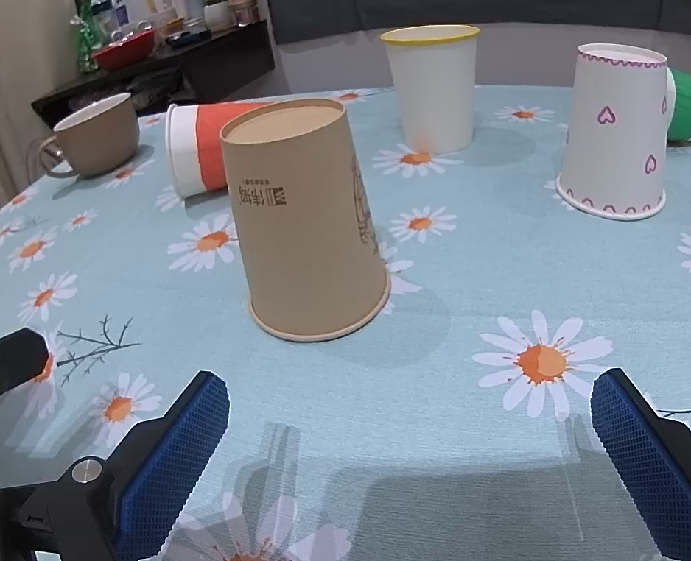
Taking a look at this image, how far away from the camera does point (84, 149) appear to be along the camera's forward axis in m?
0.411

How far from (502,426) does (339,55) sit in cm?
103.4

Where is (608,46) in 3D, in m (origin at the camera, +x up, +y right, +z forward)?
(0.135, 0.149, 0.203)

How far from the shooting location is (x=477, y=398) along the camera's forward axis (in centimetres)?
15.7

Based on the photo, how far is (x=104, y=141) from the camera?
0.418 m

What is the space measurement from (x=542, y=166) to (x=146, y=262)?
273 mm

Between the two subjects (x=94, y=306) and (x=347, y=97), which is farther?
(x=347, y=97)

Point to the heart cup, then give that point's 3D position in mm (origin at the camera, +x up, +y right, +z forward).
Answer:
(619, 131), at (78, 143, 198)

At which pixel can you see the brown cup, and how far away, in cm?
(310, 219), 16.8 cm

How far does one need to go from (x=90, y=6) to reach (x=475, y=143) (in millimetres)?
1310

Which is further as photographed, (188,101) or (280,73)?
(280,73)

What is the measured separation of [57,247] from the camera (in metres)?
0.324

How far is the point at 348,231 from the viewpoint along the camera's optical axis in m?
0.178

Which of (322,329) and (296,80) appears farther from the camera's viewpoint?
(296,80)

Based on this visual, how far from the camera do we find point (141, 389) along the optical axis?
0.621 ft

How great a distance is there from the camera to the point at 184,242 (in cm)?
28.5

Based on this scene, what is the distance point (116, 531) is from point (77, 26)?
147.4 cm

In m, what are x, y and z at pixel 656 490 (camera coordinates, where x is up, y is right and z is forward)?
(-0.042, 0.058, 0.065)

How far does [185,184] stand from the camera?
1.010 feet

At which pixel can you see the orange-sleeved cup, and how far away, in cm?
(200,149), 29.7 cm
